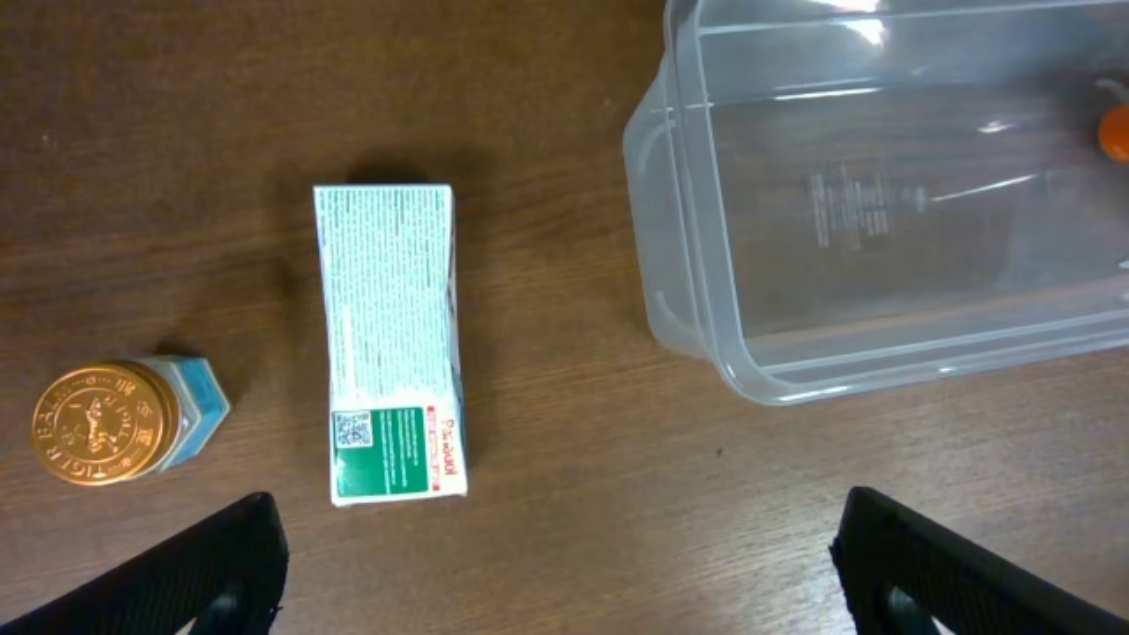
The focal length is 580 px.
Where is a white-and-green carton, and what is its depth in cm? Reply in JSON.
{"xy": [385, 226], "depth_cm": 21.4}
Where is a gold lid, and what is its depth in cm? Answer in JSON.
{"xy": [108, 411], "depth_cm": 17.9}
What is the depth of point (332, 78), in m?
0.242
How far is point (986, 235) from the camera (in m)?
0.293
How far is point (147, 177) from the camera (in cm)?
22.9
